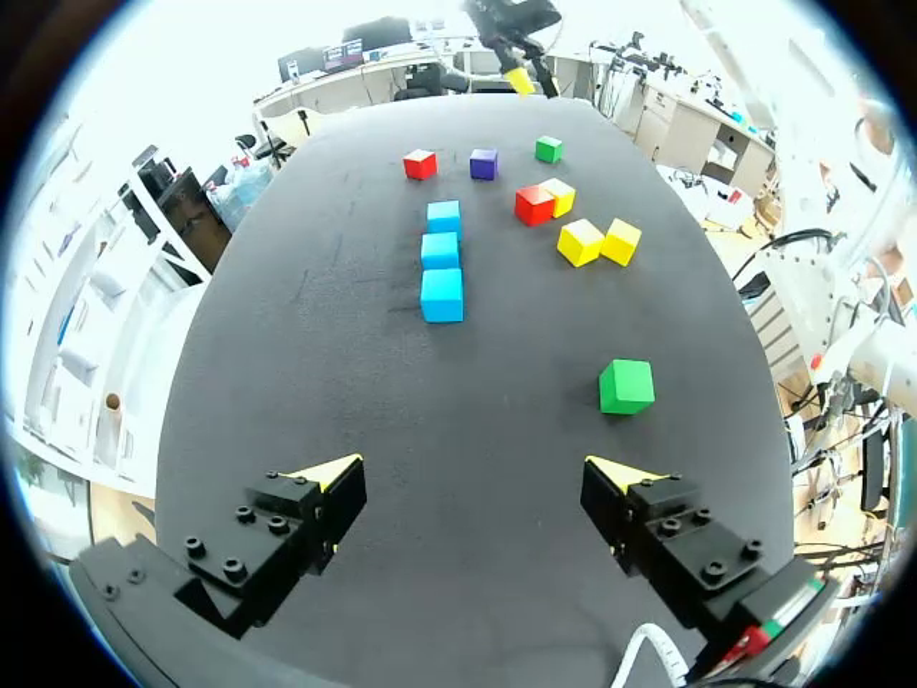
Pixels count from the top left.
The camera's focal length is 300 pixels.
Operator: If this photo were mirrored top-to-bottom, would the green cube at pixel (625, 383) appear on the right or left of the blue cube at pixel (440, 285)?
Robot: right
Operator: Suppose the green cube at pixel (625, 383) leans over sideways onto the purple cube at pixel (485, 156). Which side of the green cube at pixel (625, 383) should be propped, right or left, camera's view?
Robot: left
